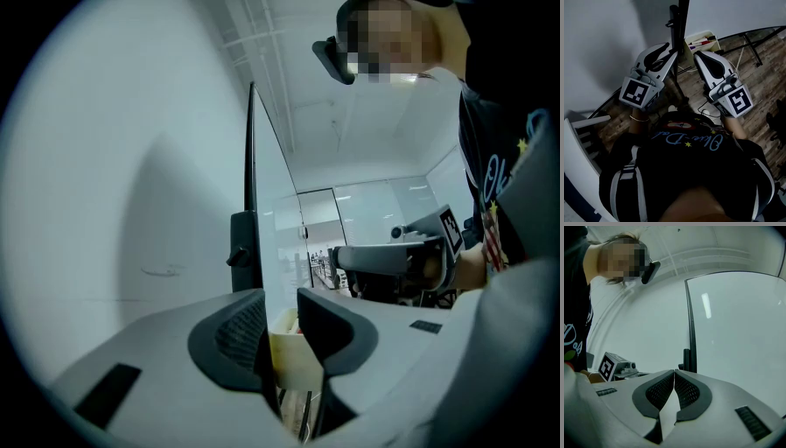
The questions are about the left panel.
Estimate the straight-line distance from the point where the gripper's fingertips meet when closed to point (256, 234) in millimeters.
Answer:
64

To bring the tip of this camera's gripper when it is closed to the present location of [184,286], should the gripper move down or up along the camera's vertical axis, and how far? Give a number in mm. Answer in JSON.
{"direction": "down", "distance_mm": 134}

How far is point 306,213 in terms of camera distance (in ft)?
7.801

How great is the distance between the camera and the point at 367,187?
2.181m

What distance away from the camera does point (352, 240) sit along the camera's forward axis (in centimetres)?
204.9

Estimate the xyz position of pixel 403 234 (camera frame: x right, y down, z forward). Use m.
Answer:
(0.175, 0.017, 0.148)

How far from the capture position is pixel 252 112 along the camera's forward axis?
24.6cm

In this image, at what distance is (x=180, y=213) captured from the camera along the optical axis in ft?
1.206

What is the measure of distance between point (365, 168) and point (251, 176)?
9.551 feet

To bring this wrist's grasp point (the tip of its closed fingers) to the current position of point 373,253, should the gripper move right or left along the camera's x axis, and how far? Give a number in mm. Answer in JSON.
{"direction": "right", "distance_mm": 77}

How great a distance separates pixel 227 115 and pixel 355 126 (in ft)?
8.394

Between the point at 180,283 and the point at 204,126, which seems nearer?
the point at 180,283

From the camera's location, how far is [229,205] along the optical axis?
703 mm

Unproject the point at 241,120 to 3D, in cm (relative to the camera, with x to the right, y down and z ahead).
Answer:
(-38.8, -102.4, 110.4)

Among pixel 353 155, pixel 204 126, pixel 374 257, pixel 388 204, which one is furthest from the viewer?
pixel 353 155

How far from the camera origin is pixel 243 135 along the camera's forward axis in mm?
1122

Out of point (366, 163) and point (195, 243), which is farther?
point (366, 163)

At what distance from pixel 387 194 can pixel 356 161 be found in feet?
2.945

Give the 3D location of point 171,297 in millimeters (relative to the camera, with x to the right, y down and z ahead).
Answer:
(-288, 198, 268)

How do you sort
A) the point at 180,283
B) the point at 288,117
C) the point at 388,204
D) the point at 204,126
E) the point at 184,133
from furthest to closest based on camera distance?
the point at 388,204, the point at 288,117, the point at 204,126, the point at 184,133, the point at 180,283

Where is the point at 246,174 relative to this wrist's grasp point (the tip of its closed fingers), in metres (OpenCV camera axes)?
(-0.058, -0.126, 0.077)

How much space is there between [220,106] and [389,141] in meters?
3.504

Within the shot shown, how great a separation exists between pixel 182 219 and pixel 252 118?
35.9cm

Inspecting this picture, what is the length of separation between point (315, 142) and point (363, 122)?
107.6 centimetres

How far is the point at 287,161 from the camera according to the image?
8.497 feet

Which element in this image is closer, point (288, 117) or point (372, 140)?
point (288, 117)

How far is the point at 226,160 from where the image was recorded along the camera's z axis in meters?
0.743
